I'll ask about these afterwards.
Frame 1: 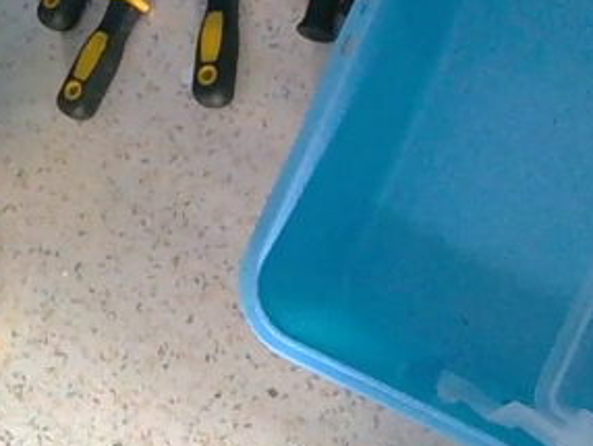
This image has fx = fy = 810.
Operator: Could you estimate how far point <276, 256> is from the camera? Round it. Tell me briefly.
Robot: About 25 centimeters.
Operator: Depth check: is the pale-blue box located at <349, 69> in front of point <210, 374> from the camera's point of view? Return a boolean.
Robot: true
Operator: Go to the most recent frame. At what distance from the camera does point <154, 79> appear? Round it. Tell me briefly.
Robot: The depth is 36 centimeters.
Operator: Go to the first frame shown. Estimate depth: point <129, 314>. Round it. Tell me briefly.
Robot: 34 centimeters from the camera.
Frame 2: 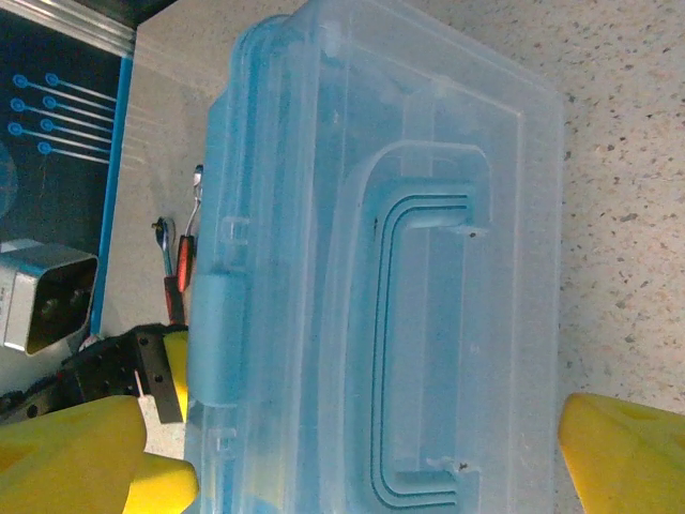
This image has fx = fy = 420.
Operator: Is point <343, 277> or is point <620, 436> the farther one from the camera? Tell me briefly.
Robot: It's point <343, 277>.
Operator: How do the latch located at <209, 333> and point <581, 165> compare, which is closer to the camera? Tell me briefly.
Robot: The latch located at <209, 333>, by the look of it.
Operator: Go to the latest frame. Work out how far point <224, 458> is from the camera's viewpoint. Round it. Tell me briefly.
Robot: Roughly 15 centimeters from the viewpoint.
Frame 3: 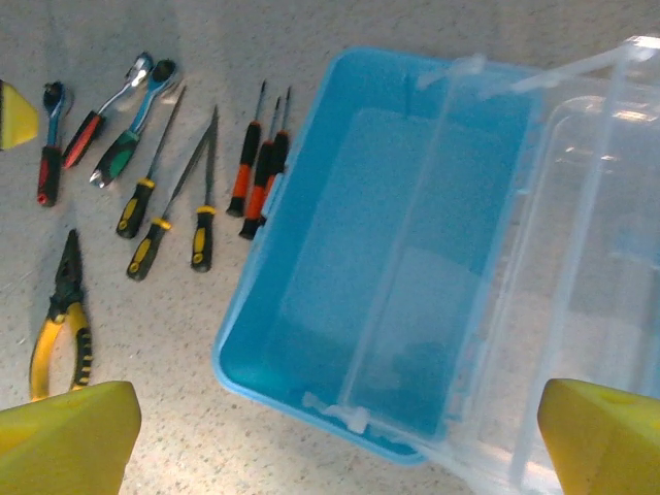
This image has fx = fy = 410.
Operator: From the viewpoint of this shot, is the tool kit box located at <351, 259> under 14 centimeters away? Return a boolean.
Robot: false
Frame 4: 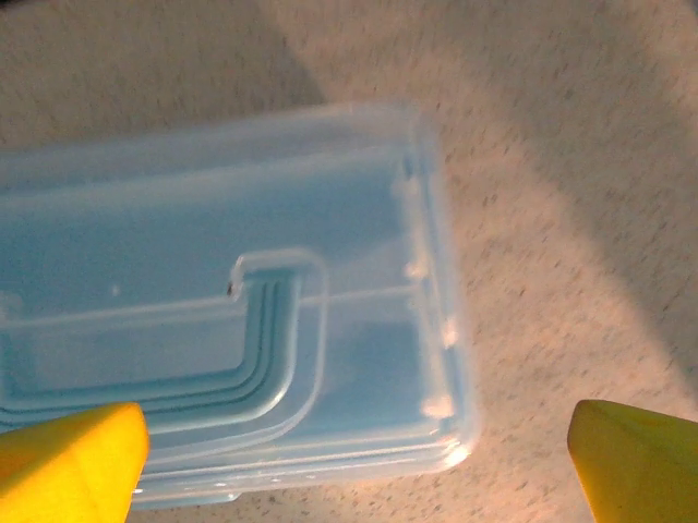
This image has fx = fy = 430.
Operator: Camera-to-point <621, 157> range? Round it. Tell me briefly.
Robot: Its depth is about 29 centimeters.
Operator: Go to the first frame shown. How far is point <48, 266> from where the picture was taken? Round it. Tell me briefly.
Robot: It's roughly 36 centimeters from the lens.
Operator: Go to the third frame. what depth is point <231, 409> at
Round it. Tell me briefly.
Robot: I'd estimate 33 centimeters.
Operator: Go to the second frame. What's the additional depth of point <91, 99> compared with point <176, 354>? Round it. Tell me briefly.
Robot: Something like 46 centimeters.
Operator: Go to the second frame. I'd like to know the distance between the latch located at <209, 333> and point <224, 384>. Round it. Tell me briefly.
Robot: Estimated: 2 centimeters.
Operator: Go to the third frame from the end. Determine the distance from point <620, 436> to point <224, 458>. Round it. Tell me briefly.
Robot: Around 13 centimeters, point to point.
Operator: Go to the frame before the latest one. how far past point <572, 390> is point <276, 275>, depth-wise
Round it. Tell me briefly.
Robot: Just about 24 centimeters.
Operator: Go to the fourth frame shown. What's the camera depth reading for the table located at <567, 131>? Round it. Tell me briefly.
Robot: Its depth is about 29 centimeters.
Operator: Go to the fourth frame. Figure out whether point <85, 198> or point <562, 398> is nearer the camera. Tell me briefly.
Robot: Point <562, 398> is nearer.
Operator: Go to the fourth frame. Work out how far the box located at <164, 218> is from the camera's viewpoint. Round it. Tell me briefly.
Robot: Maybe 29 centimeters.
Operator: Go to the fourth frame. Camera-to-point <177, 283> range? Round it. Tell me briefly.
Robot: It's about 28 centimeters away.
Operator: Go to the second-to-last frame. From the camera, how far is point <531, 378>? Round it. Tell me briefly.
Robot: That's 29 centimeters.
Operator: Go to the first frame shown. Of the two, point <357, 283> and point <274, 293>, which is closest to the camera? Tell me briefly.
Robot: Point <274, 293> is nearer the lens.
